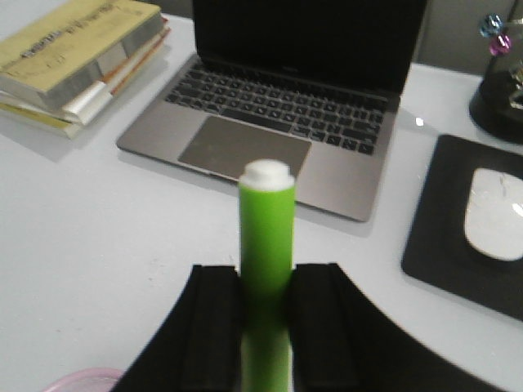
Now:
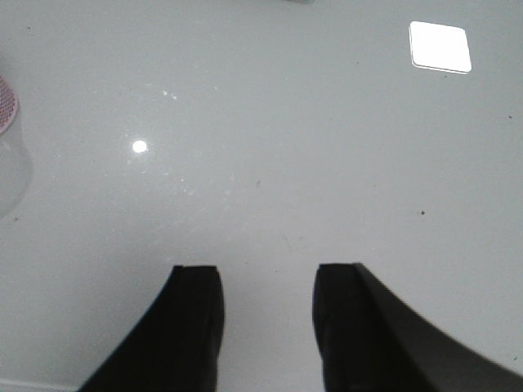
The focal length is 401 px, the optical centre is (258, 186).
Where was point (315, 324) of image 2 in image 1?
on the gripper
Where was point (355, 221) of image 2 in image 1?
out of view
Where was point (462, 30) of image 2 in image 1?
out of view
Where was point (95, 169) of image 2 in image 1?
out of view
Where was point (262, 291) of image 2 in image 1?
out of view
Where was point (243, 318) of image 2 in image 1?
out of view
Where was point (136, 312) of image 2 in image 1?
out of view
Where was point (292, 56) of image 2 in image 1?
out of view
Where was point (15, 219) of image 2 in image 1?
out of view
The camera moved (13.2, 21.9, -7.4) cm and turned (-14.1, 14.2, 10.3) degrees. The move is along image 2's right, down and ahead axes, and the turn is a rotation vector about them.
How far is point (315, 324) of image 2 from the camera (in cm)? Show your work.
In image 1: it moves with the camera, so can't triangulate
Depth: about 11.0 cm
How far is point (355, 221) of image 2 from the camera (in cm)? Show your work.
In image 1: out of view, so can't triangulate
Depth: about 35.6 cm
